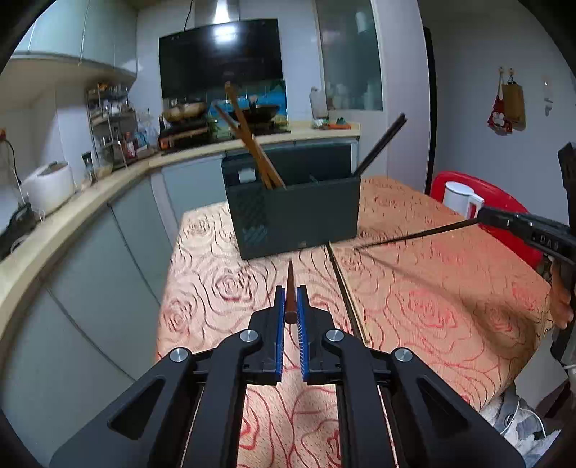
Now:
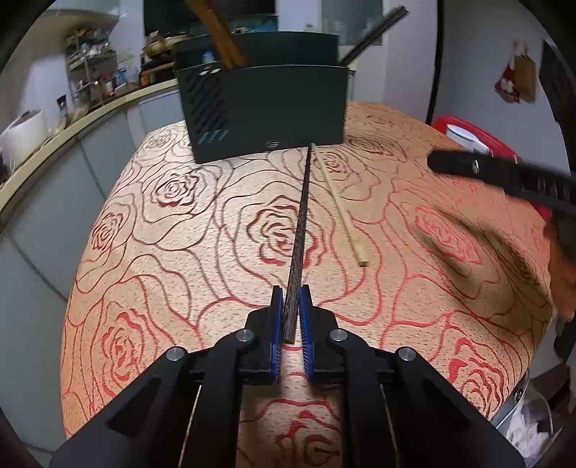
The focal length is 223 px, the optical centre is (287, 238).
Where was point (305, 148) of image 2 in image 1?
[327, 247]
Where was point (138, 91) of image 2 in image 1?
[161, 157]
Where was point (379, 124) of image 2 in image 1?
[385, 207]
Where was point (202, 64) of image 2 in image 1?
[248, 183]
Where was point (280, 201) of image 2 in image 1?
[316, 299]
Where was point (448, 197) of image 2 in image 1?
[437, 276]
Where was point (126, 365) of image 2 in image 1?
hidden
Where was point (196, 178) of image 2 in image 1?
[248, 277]
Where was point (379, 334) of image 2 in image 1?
hidden
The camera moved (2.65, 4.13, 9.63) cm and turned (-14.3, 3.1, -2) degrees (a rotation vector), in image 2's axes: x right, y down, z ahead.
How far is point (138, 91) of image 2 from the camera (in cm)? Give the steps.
Match in image 1: (161, 157)
Lens distortion: too large to triangulate
Depth: about 71.2 cm
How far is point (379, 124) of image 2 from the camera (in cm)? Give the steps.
Match in image 1: (385, 207)
Lens distortion: too large to triangulate
Depth: about 37.6 cm
